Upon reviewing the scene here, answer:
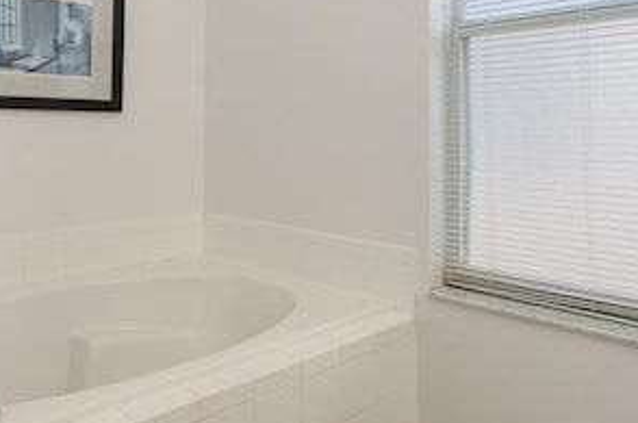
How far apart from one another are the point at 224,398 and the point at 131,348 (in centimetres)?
91

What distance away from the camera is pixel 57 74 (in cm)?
208

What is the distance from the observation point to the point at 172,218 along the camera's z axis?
2528 millimetres

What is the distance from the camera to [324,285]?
217 centimetres

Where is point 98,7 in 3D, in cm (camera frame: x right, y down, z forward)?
(-81, -75, 216)

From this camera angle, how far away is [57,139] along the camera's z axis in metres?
2.14

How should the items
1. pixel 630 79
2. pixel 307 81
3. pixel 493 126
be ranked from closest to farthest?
pixel 630 79
pixel 493 126
pixel 307 81

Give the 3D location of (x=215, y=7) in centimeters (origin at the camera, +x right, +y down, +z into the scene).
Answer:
(-43, -85, 247)

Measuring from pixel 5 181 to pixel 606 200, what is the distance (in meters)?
1.81

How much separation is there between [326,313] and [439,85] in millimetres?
749

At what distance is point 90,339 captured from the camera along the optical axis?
2090 mm

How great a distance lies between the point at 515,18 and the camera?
1663mm

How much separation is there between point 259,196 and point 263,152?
170 mm

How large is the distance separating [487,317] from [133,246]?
1339mm

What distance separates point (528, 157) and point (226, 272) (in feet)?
3.83

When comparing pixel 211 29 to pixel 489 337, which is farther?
pixel 211 29

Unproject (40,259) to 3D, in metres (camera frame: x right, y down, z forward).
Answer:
(-0.96, 0.15, 2.14)

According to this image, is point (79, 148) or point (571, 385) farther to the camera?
point (79, 148)

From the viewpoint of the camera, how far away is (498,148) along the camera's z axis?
176cm

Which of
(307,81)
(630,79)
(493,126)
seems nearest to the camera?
(630,79)

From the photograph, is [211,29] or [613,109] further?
[211,29]

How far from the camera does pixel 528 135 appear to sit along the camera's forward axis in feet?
5.54

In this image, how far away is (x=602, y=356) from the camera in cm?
157
